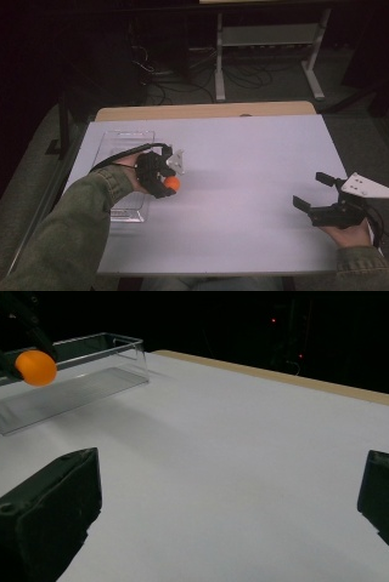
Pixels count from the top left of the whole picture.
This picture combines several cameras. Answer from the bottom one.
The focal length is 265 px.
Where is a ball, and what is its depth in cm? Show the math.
Location: (36, 368)
Opposite edges: (24, 380), (48, 355)
Span in pixels = √((48 - 24)² + (380 - 355)²) = 35 px
Actual span ≈ 3.9 cm
Distance = focal length × actual span / span in pixels = 265 × 3.9 / 35 = 29.5 cm
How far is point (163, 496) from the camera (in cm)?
24.5
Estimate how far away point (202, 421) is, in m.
0.359
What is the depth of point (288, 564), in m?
0.181
